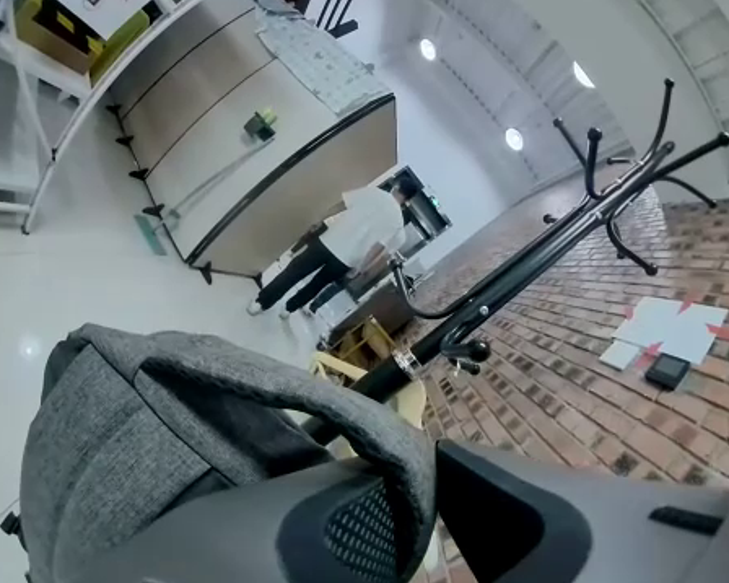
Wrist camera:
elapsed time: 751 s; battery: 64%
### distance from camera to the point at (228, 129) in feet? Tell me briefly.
Somewhere near 4.9 feet.

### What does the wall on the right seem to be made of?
Brick

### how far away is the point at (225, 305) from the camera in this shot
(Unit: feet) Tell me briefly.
It's about 5.9 feet away.

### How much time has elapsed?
751 s

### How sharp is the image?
It is somewhat soft and grainy, with the distant parts lacking fine detail.

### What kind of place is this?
An indoor office or lab-like room

